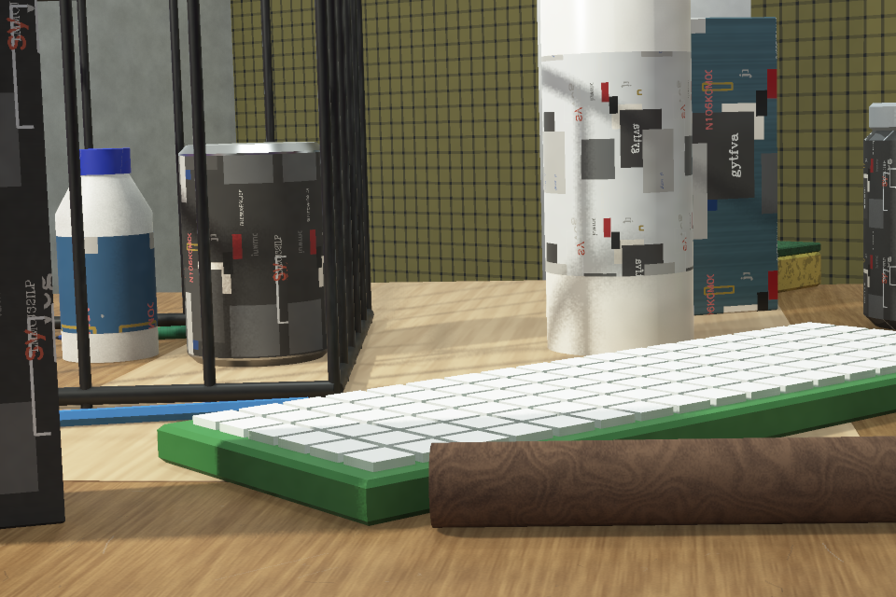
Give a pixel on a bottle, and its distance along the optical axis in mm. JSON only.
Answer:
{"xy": [110, 262], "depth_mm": 827}

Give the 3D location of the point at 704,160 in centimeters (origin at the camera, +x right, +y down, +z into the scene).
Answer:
(15.0, -8.1, 94.8)

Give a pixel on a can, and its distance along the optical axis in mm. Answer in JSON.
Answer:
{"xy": [258, 253], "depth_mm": 793}

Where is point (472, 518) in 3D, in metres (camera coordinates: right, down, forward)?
(0.007, 0.064, 0.468)

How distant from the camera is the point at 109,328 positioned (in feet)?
2.72

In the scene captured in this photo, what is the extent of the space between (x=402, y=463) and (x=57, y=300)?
2.283 ft

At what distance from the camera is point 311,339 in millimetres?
811

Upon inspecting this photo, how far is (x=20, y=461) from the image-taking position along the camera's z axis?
491 millimetres

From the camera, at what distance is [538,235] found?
145.32 inches

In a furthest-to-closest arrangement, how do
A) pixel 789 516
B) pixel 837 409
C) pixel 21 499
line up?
pixel 837 409 > pixel 21 499 > pixel 789 516

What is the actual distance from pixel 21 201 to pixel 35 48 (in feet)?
0.15

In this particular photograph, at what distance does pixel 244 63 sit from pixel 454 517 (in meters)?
3.87

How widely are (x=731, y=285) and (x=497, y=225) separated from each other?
280.7 cm

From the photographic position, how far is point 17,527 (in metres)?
0.49

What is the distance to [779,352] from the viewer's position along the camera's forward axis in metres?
0.69

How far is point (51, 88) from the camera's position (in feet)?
12.55

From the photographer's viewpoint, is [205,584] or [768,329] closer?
[205,584]

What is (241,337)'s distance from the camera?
797 millimetres

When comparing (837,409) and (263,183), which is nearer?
(837,409)
